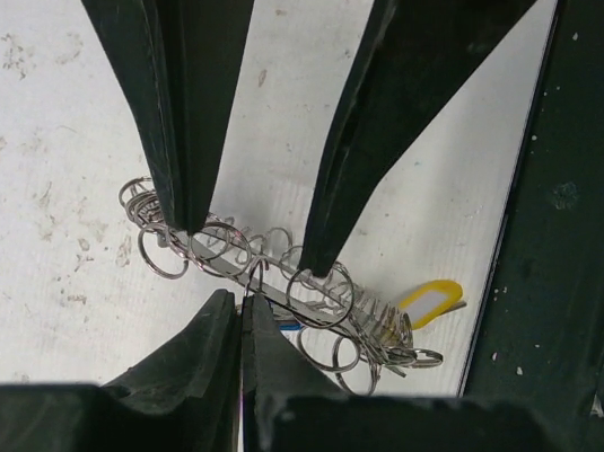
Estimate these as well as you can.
- Estimate the real-world distance between the surface at (336, 30) and the surface at (580, 231). Tell me briefly.
- Best guess: 18.0 centimetres.
- Which is farther away in this picture, the surface at (28, 226) or the surface at (580, 231)? Tell me briefly.
- Probably the surface at (28, 226).
- Roughly how far is the surface at (575, 298) from the surface at (286, 211) in the actual scene? Answer in a sentence.
- They're about 16.8 centimetres apart.
- Between the surface at (588, 335) and the surface at (28, 226), how far is it? Tell me briefly.
- About 36.5 centimetres apart.
- Tell me the distance between the camera and the surface at (575, 298). Tell me briefly.
- Roughly 27.5 centimetres from the viewpoint.
- How far from the camera would you say the surface at (588, 335) is? Answer in a sentence.
- The depth is 27.3 centimetres.
- How far back from the lens is the surface at (286, 211)? Answer in a sentence.
- The surface at (286, 211) sits about 30.6 centimetres away.
